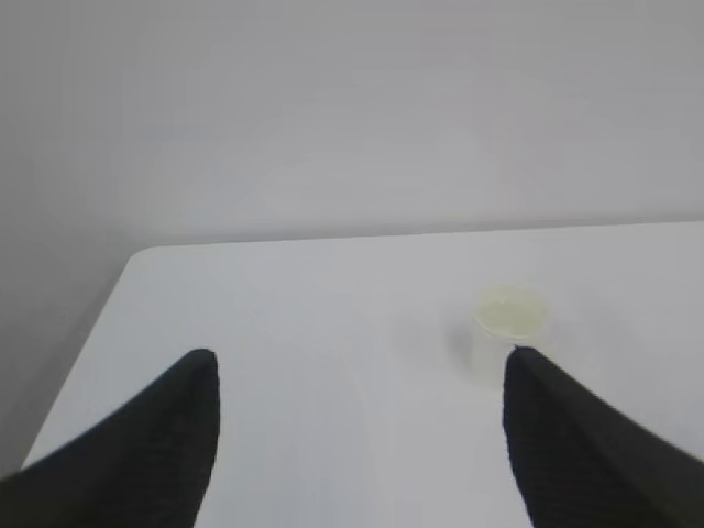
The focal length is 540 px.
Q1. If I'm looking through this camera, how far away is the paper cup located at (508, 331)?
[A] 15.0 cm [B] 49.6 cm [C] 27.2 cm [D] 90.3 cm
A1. [B] 49.6 cm

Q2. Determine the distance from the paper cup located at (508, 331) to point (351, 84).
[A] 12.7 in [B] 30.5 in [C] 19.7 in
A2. [A] 12.7 in

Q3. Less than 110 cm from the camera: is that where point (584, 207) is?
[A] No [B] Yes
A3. [B] Yes

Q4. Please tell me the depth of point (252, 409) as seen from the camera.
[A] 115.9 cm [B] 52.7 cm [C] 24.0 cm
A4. [B] 52.7 cm

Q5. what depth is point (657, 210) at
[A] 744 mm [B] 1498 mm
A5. [A] 744 mm

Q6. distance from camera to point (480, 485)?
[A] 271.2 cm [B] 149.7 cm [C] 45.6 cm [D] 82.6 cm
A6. [C] 45.6 cm

